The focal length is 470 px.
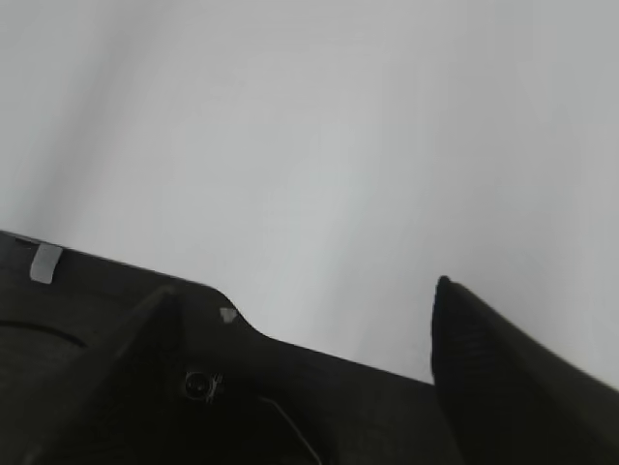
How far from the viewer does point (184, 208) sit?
39.5cm

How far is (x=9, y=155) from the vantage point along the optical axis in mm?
423

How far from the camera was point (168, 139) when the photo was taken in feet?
1.366

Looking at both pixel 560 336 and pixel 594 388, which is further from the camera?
pixel 560 336

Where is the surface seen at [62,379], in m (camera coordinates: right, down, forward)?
(-0.041, 0.027, 0.079)

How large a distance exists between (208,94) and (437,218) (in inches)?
8.96

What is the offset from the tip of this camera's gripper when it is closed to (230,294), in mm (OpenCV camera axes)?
(-62, 37, 248)

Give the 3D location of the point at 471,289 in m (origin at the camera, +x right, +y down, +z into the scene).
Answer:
(0.120, 0.055, 0.356)

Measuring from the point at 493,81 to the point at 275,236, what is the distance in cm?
22.8

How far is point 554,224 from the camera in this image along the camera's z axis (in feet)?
1.202

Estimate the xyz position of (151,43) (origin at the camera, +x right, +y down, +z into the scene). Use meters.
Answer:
(-0.150, -0.161, 0.448)

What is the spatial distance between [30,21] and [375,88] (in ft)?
1.129

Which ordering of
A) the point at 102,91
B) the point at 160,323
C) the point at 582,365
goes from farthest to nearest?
the point at 102,91 → the point at 582,365 → the point at 160,323

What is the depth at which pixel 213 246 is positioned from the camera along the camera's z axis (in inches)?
15.07

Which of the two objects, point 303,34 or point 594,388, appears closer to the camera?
point 594,388

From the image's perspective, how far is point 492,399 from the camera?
8.8 cm

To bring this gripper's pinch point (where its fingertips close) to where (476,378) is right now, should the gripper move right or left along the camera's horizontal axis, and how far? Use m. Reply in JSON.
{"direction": "right", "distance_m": 0.034}

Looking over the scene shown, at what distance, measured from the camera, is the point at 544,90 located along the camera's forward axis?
0.402m

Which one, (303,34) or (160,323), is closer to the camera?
(160,323)

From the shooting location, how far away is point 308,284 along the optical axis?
0.367 m

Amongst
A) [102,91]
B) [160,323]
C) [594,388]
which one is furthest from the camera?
[102,91]

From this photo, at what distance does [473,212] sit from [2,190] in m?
0.396

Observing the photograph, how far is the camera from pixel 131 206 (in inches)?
15.71

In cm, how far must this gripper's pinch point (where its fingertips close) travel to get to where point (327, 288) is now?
24.6

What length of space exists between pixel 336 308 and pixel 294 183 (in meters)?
0.108

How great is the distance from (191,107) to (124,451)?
373 millimetres

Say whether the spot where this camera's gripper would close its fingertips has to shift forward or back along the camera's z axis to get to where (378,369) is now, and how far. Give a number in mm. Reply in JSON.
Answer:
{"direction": "forward", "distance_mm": 224}
